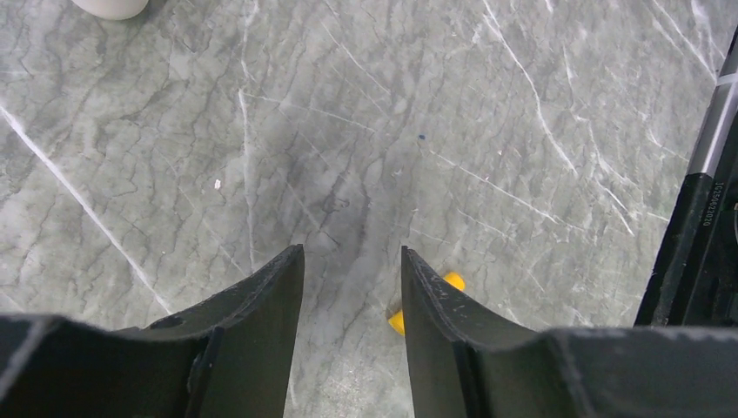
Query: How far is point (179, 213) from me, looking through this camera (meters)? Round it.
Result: 0.17
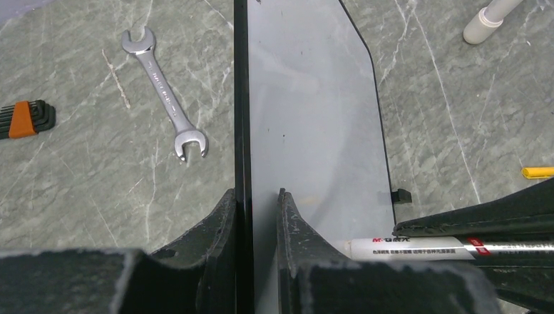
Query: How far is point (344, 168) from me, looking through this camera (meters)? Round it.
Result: 0.24
